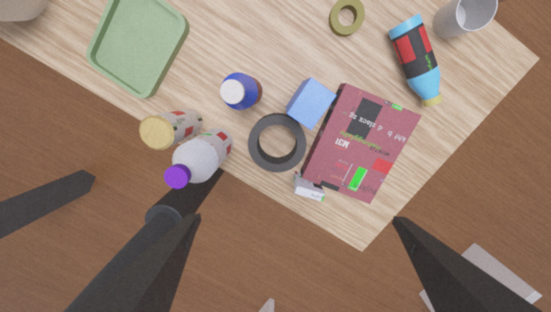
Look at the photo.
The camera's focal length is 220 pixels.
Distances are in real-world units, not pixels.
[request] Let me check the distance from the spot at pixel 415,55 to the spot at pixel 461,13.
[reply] 12.3 centimeters
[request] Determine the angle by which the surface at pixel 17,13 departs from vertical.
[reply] 14°
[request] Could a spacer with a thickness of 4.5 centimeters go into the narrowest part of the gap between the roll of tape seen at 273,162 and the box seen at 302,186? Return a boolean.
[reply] false
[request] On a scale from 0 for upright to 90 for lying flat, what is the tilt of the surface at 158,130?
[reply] 90°
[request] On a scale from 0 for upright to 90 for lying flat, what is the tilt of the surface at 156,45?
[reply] 90°
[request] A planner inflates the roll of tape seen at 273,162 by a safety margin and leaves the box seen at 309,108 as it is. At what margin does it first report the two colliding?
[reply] 0.9 centimeters
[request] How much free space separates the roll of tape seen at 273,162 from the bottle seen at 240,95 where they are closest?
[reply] 2.9 centimeters
